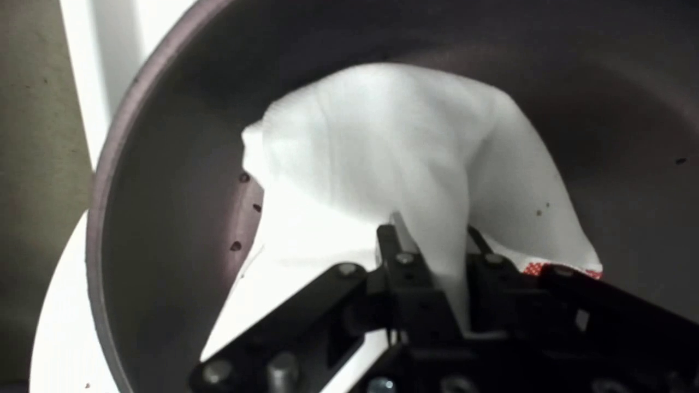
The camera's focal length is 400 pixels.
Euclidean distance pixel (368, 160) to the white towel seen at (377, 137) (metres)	0.010
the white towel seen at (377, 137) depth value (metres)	0.157
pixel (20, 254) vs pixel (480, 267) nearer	pixel (480, 267)
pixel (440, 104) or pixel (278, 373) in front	pixel (278, 373)
